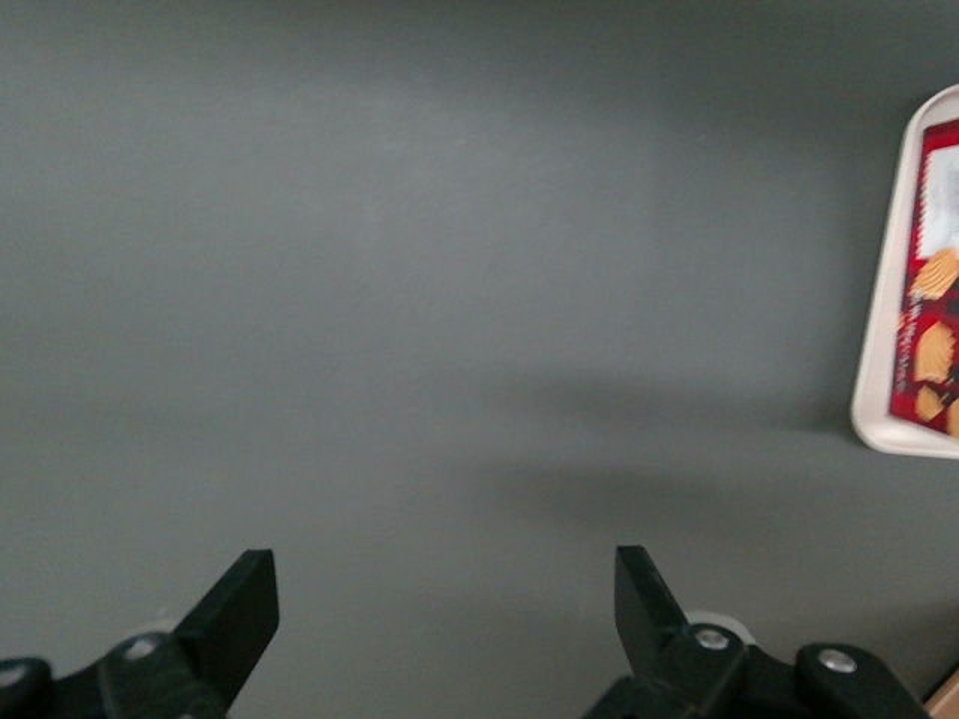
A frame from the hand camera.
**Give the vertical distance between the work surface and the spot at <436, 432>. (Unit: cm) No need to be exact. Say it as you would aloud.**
Zero centimetres

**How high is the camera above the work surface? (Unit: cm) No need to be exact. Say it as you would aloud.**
Forty-six centimetres

